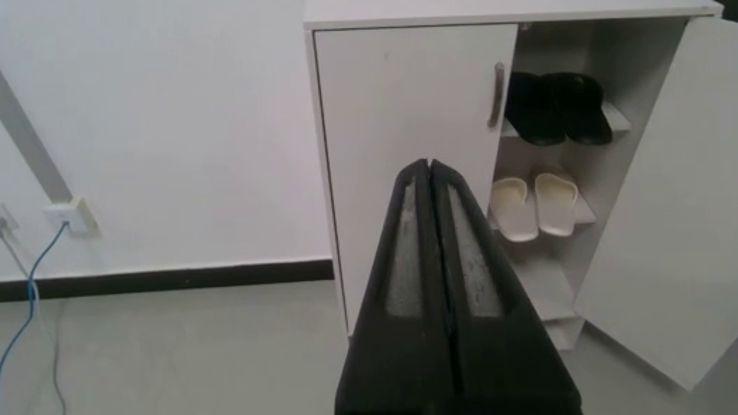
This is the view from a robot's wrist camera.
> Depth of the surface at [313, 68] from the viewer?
23.4 inches or so.
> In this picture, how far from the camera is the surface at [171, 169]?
42.2 inches.
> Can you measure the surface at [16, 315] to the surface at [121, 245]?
They're about 15.1 inches apart.
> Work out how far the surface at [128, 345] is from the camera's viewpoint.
Roughly 48.2 inches.
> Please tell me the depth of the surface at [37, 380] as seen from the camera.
Maybe 46.0 inches.
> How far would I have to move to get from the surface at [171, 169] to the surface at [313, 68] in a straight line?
It's about 24.3 inches.
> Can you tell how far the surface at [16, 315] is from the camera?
It's 51.1 inches away.
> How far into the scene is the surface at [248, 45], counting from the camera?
It's about 35.1 inches away.
